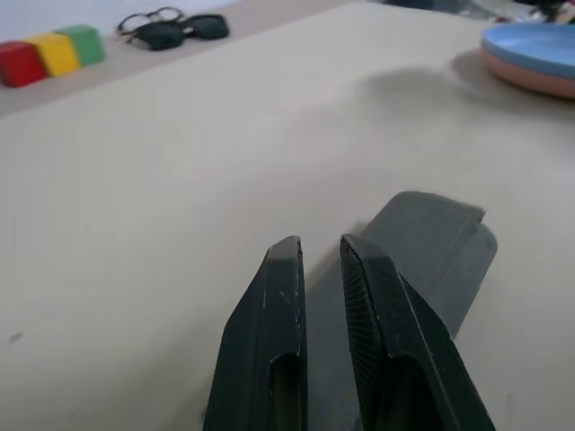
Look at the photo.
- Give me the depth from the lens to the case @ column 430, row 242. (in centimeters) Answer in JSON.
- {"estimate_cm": 16.8}
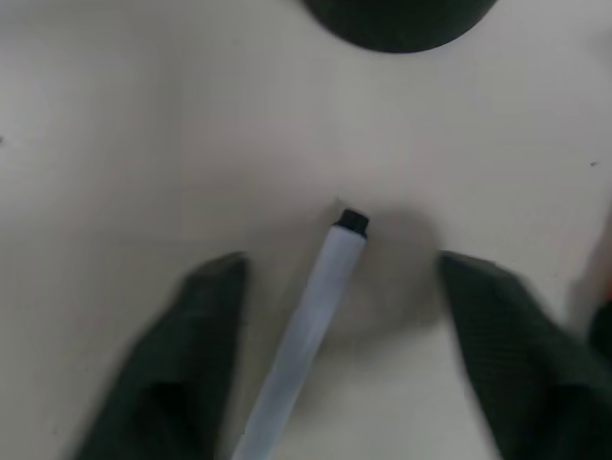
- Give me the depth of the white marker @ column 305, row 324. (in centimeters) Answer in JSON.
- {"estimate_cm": 9.7}
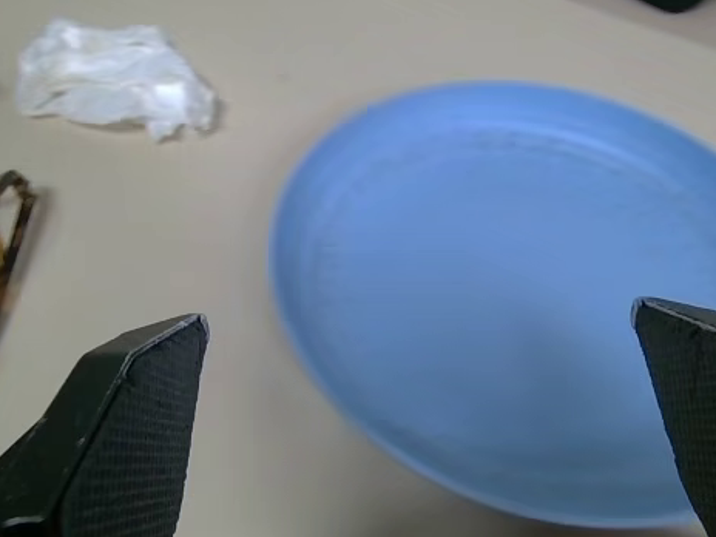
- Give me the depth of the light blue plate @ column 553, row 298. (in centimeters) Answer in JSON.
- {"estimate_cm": 22.2}
